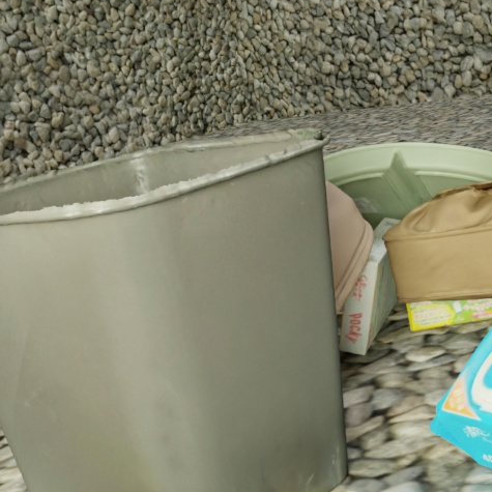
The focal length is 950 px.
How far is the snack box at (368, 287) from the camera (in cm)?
87.2
